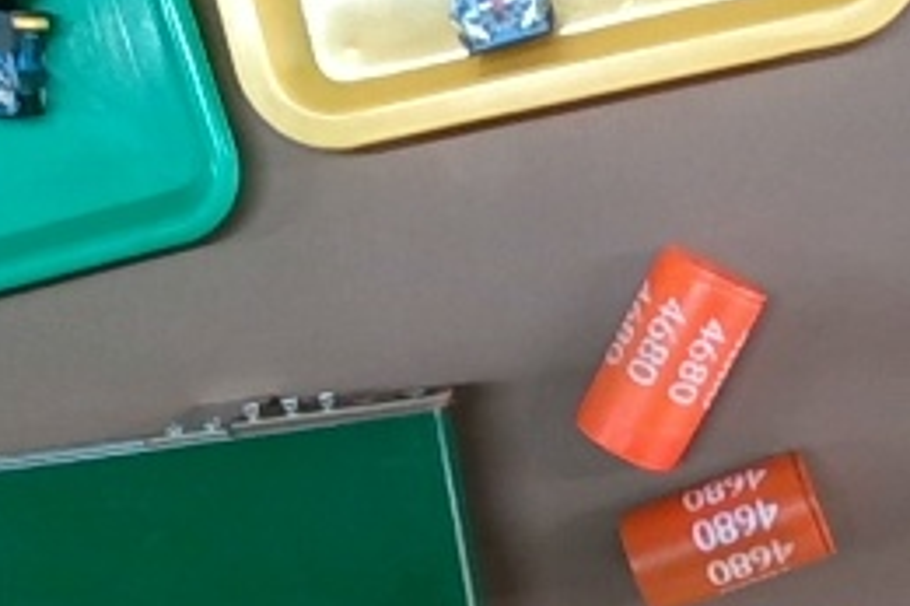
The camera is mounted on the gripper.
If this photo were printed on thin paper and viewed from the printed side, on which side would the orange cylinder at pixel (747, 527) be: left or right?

right

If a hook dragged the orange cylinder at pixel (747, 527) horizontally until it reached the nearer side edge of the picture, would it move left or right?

right

